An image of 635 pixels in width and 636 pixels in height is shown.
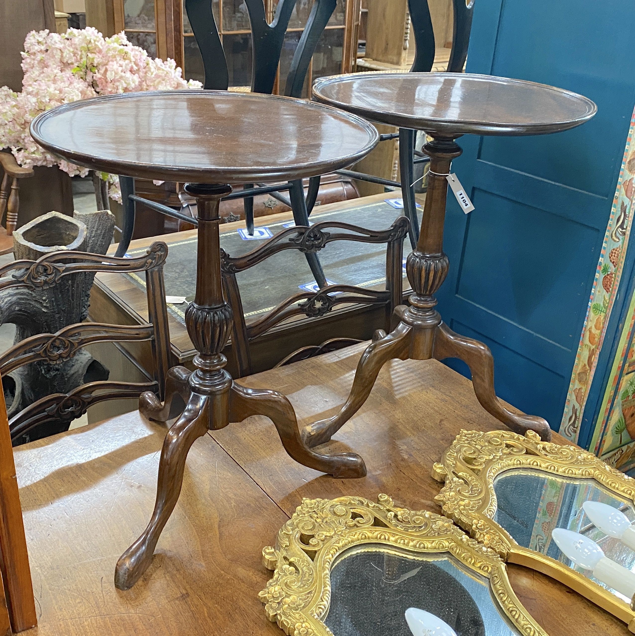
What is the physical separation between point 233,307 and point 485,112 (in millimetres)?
695

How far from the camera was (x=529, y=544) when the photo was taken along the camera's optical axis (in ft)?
4.06

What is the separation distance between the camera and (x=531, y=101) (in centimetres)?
141

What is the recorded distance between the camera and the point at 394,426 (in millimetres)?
1607

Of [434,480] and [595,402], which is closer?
[434,480]

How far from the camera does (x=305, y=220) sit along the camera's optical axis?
2.25 meters

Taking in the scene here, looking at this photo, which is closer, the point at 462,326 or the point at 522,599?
the point at 522,599

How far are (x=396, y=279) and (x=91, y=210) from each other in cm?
332

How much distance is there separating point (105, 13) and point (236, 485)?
116 inches

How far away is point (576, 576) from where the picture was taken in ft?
3.79

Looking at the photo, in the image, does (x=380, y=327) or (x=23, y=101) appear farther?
(x=380, y=327)

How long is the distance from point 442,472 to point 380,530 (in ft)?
0.77

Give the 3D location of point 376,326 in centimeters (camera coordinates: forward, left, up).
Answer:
(230, -19, -3)

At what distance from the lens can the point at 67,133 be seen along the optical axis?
3.40 feet

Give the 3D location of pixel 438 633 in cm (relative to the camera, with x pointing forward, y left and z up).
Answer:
(104, -18, -47)

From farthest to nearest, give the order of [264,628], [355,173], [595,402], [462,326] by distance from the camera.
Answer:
[355,173] → [462,326] → [595,402] → [264,628]

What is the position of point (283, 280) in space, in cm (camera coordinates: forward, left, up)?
(231, 11, 12)

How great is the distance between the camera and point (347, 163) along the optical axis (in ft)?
3.24

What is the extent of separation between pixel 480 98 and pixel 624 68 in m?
0.35

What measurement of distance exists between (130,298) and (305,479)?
3.21ft

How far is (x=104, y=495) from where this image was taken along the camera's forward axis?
1315 millimetres

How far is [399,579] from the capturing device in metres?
1.15

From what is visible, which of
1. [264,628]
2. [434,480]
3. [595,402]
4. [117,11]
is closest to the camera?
[264,628]
